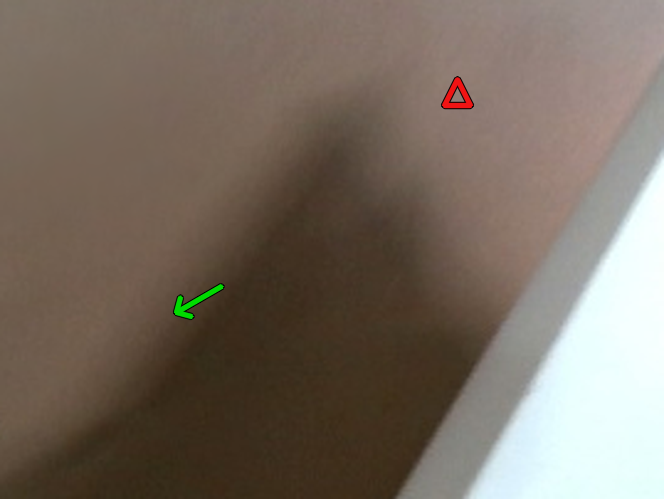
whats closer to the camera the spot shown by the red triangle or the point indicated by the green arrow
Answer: The point indicated by the green arrow is the nearer one.
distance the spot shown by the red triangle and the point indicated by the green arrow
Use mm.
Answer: The distance is about 106 millimeters.
